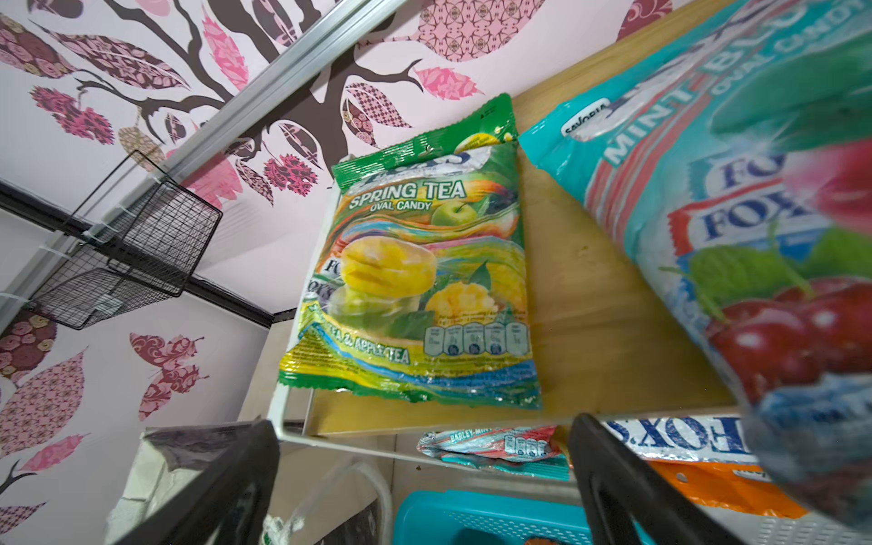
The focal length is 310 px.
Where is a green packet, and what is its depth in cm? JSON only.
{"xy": [413, 328], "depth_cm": 13.1}
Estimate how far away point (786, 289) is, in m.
0.07
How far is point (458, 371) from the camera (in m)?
0.12
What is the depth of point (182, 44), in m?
0.34
